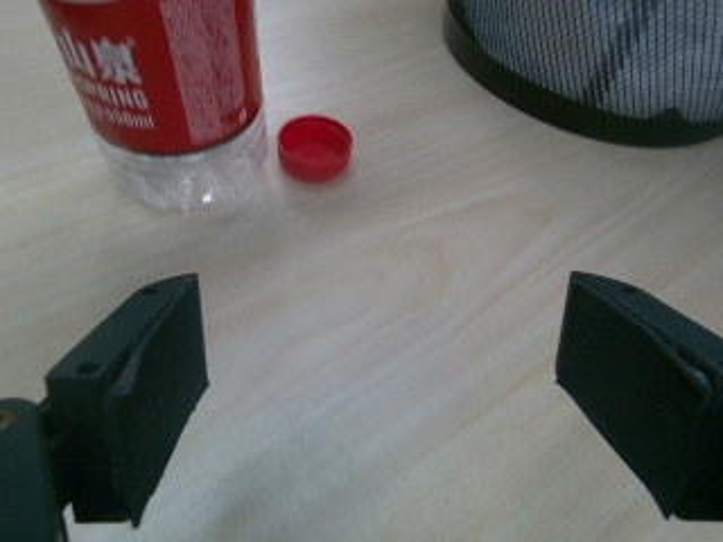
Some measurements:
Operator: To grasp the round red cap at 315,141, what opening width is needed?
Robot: Just about 3.2 centimetres.
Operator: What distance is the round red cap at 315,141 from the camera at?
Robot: I'd estimate 22.3 centimetres.
